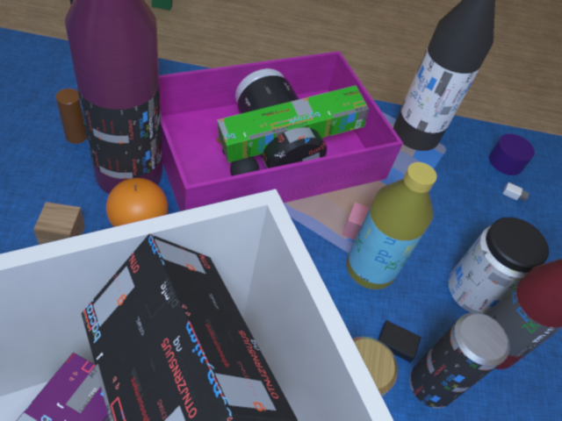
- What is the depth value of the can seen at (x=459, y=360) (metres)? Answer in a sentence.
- By my estimate, the can seen at (x=459, y=360) is 0.501 m from the camera.
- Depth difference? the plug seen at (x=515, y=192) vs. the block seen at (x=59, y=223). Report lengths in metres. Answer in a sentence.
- With the block seen at (x=59, y=223) set to zero depth, the plug seen at (x=515, y=192) sits at 0.176 m.
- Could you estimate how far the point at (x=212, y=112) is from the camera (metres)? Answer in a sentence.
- The z-distance from the camera to the point at (x=212, y=112) is 0.811 m.
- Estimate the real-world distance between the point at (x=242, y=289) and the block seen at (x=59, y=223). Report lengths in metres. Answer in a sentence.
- The real-world distance between the point at (x=242, y=289) and the block seen at (x=59, y=223) is approximately 0.231 m.
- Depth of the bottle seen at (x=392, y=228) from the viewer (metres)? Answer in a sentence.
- The scene depth at the bottle seen at (x=392, y=228) is 0.573 m.
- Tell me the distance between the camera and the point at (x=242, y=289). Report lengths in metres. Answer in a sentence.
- Looking through the camera, the point at (x=242, y=289) is about 0.556 m away.
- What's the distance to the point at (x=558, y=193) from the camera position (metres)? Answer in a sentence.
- The camera sees the point at (x=558, y=193) at a depth of 0.822 m.
